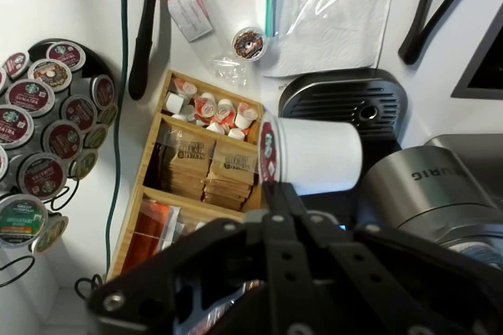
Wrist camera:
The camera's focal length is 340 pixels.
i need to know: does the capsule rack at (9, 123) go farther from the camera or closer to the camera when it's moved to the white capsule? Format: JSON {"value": "closer"}
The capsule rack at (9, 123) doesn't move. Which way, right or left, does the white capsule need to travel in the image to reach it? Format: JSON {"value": "left"}
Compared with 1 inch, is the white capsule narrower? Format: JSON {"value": false}
